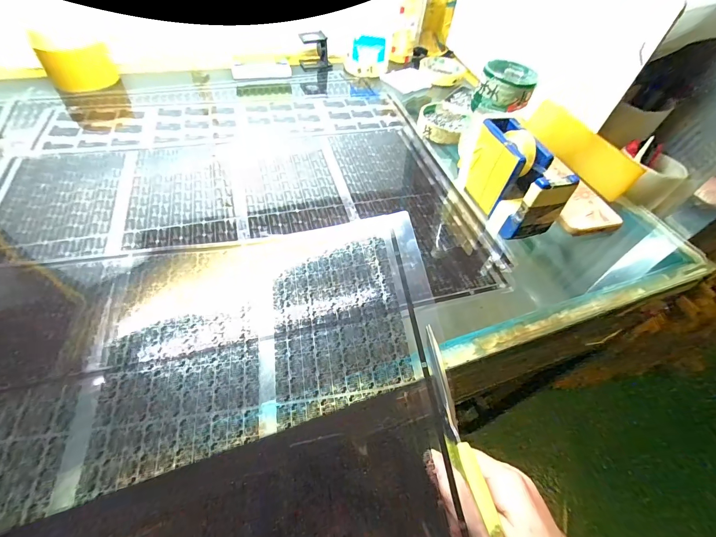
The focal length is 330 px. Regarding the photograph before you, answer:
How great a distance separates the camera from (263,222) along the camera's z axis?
0.353 m

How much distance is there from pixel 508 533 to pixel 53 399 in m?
0.306

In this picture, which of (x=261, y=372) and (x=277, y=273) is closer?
(x=261, y=372)

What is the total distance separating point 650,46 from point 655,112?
0.142 m

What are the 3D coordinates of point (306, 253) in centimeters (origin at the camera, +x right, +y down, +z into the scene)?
(-4.9, -1.4, 31.1)

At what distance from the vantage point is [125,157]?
0.402 m

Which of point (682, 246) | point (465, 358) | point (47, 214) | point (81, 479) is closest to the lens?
point (81, 479)

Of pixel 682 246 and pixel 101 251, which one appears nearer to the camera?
pixel 101 251

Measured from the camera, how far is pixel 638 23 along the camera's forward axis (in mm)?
395

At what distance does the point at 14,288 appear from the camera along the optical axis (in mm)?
279

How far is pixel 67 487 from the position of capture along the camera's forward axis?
201 mm

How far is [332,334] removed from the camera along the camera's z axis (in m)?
0.275

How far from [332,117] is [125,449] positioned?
1.539 feet

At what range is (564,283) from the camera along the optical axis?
0.614 meters

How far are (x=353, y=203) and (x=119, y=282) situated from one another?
238mm

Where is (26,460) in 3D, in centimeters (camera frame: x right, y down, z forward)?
(-20.5, 11.8, 20.5)

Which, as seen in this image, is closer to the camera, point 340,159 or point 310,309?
point 310,309

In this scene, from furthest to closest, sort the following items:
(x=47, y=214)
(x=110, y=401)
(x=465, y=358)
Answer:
(x=47, y=214), (x=465, y=358), (x=110, y=401)

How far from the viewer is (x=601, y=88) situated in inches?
17.56

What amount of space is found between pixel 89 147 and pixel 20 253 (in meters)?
0.174

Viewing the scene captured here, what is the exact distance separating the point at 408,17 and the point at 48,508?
799mm

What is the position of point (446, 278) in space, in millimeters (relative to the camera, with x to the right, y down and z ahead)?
(86, 10, 325)

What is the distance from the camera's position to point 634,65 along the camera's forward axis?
399 millimetres
